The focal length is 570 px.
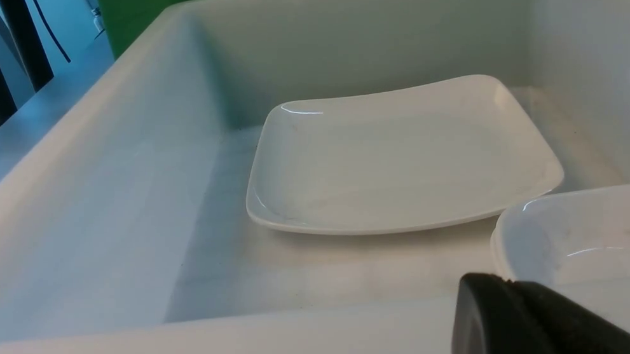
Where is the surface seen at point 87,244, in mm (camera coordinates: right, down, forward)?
(-121, 36, 301)

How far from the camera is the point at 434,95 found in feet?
1.801

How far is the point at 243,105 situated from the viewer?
1.934 feet

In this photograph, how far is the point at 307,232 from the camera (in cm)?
39.8

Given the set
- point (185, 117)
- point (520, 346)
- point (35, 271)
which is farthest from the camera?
point (185, 117)

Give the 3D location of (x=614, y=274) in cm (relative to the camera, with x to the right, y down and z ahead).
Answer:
(15.9, 5.2, 31.6)

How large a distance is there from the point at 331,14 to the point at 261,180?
0.185 m

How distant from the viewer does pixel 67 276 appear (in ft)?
0.909

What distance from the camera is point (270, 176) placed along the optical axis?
475 millimetres

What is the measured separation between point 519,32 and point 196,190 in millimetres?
336

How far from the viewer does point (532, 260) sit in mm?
324

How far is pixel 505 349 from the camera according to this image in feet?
0.285

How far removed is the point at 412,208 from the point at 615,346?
33.1 cm

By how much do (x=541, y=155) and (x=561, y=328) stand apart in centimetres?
36.2

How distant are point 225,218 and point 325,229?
0.097m

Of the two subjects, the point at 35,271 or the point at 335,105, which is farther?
the point at 335,105

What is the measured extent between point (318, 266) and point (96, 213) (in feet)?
0.487

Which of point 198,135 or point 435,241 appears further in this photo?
point 198,135

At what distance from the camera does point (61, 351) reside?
0.513ft

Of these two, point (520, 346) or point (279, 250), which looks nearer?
point (520, 346)

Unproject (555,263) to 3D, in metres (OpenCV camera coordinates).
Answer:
(0.133, 0.048, 0.327)

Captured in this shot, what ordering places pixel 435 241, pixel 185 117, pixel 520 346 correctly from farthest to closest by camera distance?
pixel 185 117, pixel 435 241, pixel 520 346

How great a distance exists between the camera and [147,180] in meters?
0.385
